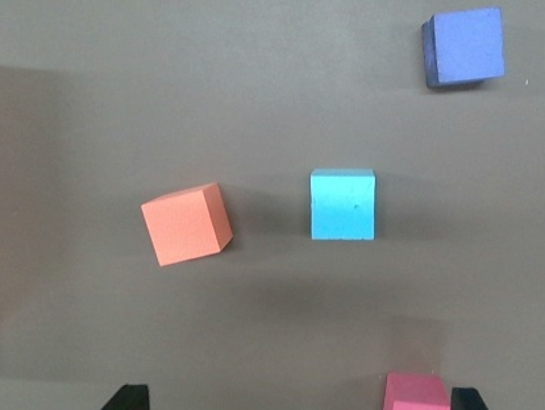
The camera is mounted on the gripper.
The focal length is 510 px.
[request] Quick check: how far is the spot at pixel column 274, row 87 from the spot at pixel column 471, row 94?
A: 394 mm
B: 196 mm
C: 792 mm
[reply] B
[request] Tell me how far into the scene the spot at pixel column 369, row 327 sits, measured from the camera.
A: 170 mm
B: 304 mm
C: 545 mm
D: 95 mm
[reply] C
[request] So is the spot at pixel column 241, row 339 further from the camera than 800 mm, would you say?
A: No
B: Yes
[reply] A
